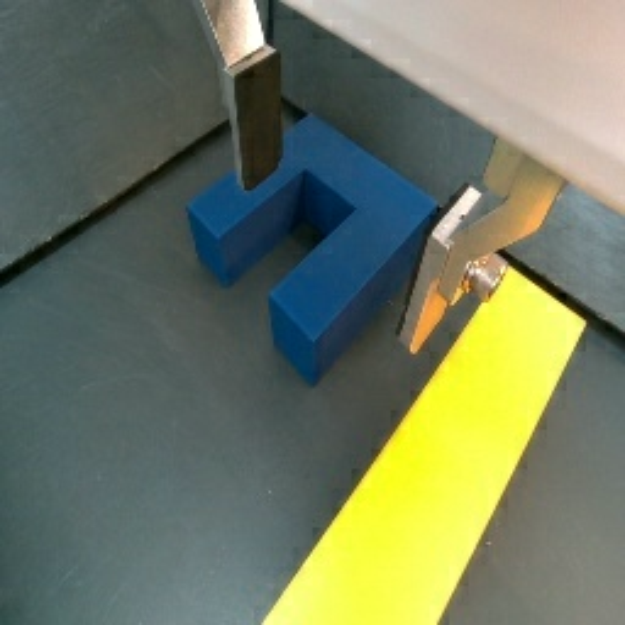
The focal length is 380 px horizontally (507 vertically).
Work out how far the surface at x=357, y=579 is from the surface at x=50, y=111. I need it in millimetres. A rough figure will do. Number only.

255

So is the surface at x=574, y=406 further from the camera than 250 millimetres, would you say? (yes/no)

no

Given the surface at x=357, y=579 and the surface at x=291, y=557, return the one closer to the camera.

surface at x=357, y=579

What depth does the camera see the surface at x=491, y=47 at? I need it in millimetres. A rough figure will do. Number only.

60

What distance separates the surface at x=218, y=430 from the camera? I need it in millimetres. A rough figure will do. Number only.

180

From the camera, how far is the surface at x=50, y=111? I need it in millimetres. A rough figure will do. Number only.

229

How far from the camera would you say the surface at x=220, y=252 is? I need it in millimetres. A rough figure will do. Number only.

205

